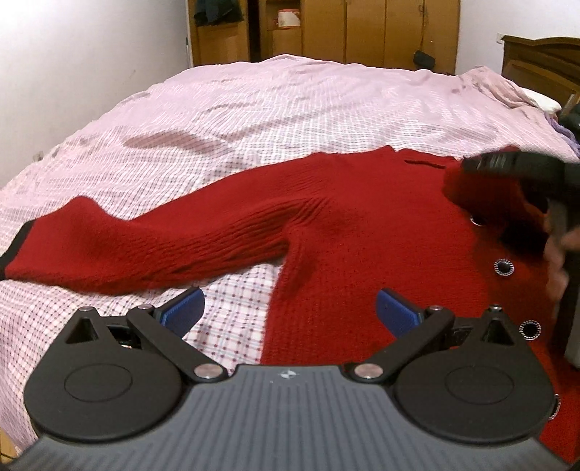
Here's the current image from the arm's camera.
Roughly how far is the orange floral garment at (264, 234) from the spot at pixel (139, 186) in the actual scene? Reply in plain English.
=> There isn't an orange floral garment in this view.
The spot at pixel (274, 192) is how far from the camera? Reply in plain English.
=> The camera is 283 mm from the spot at pixel (274, 192).
is there a white wall here
=> Yes.
distance camera the spot at pixel (338, 259)
Reply in plain English.
=> Its depth is about 221 mm.
